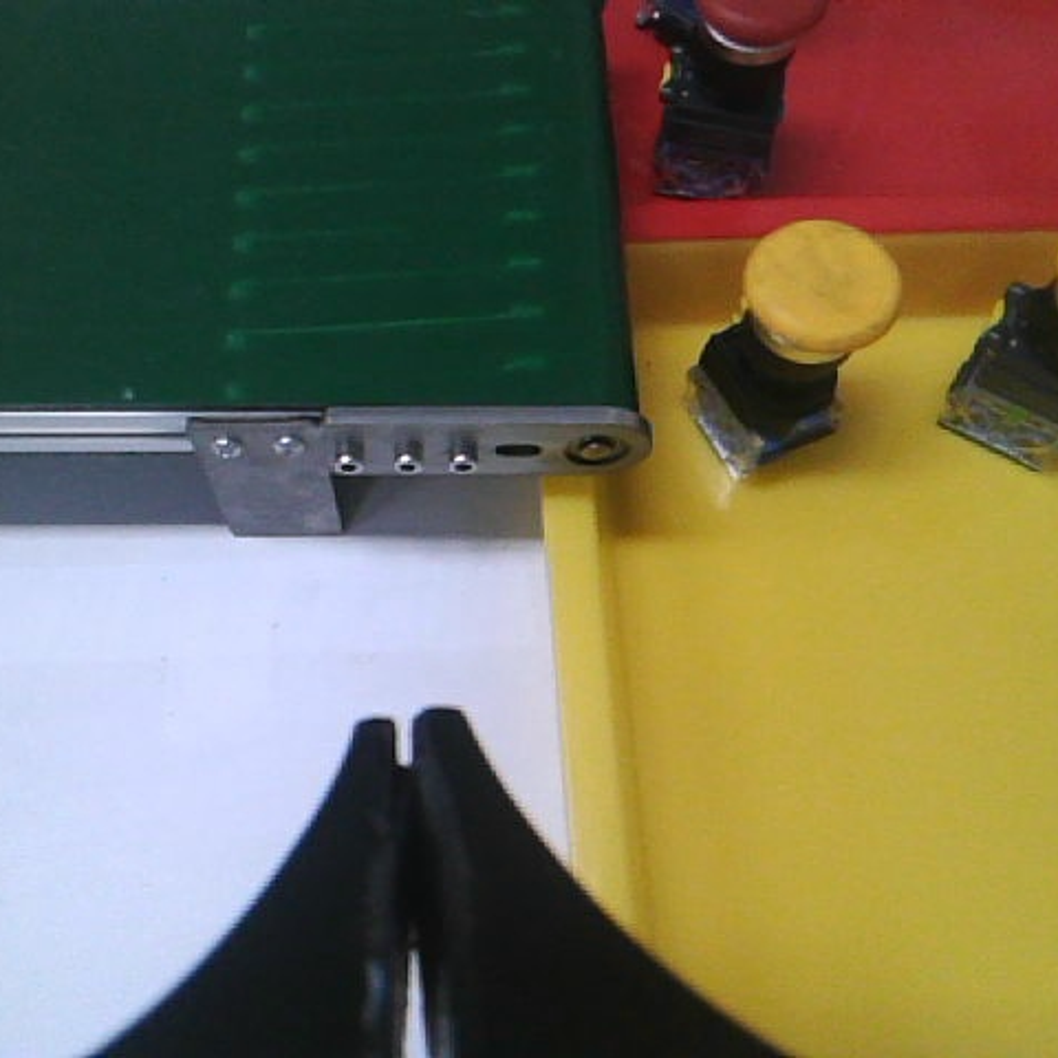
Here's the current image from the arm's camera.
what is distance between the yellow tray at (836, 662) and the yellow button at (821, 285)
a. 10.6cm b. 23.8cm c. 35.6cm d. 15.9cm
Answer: a
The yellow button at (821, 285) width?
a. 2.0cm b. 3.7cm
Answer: b
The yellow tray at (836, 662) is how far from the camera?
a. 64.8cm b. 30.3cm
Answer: b
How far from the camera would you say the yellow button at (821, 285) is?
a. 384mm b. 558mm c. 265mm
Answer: c
